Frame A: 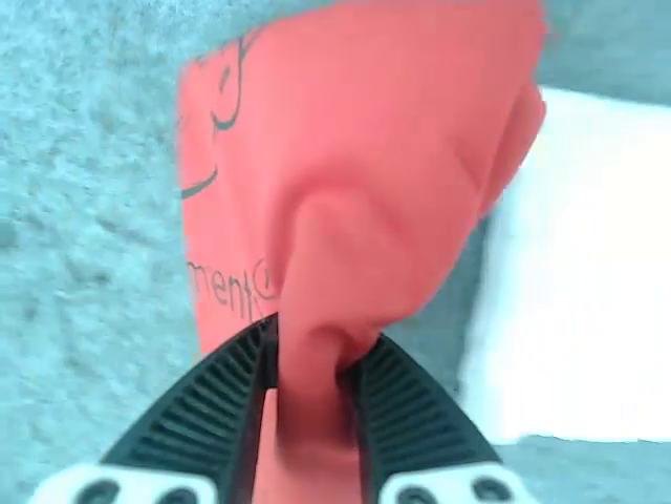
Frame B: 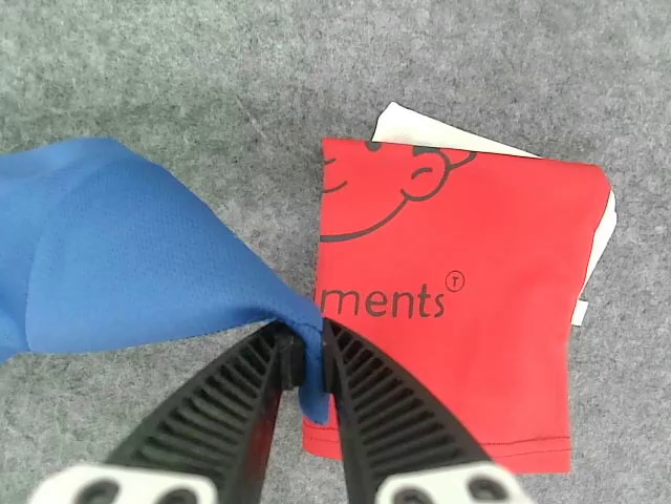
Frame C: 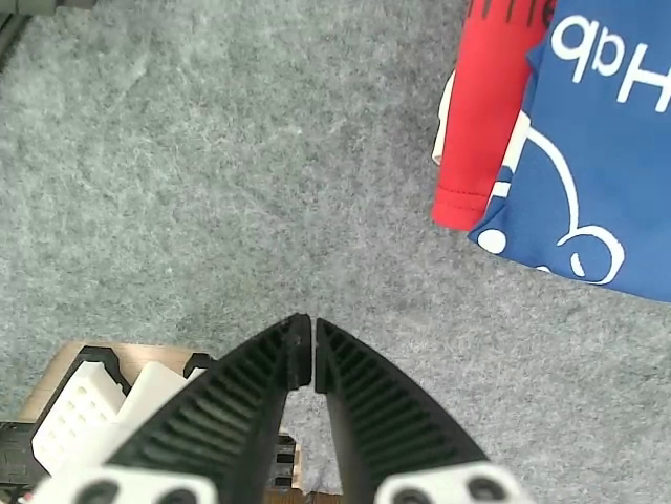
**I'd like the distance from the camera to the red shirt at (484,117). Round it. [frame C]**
Roughly 0.18 m

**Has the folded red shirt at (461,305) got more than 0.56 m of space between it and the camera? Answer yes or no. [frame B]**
No

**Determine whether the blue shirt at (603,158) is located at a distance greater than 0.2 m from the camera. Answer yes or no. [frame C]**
No

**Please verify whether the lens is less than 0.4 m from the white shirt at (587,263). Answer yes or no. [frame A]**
Yes

